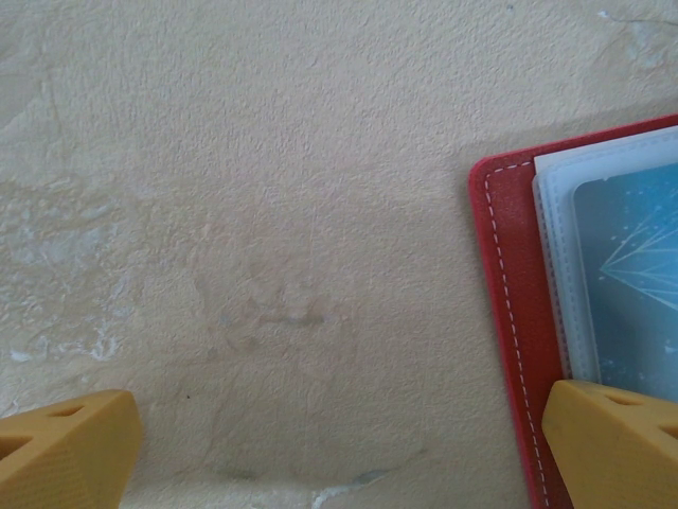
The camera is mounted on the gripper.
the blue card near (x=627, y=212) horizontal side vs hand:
Right
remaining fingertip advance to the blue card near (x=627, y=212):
0.01 meters
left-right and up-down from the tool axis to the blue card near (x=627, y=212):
Right: 0.06 meters / up: 0.04 meters
